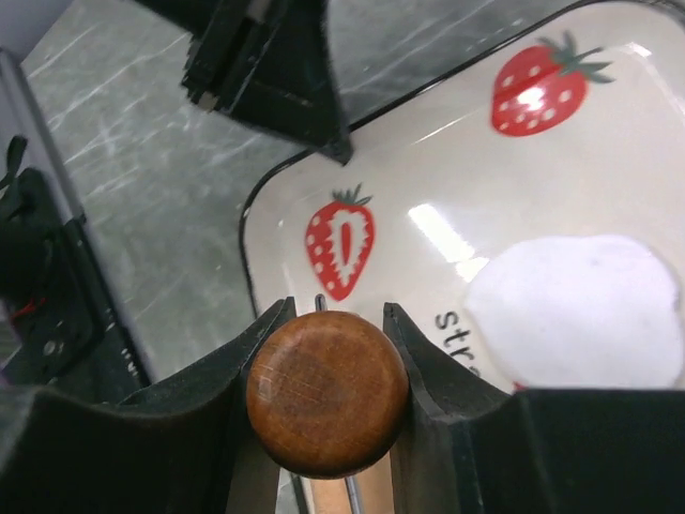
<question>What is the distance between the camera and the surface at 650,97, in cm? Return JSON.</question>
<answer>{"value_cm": 22.0}</answer>
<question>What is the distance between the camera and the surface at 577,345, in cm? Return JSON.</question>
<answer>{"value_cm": 21.0}</answer>
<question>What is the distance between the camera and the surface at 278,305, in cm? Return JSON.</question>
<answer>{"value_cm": 13.8}</answer>
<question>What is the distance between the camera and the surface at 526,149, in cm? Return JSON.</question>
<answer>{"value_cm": 24.2}</answer>
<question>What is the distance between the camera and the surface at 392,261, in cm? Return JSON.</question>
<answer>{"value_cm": 26.1}</answer>
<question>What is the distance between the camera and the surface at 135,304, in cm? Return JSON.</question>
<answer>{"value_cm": 34.7}</answer>
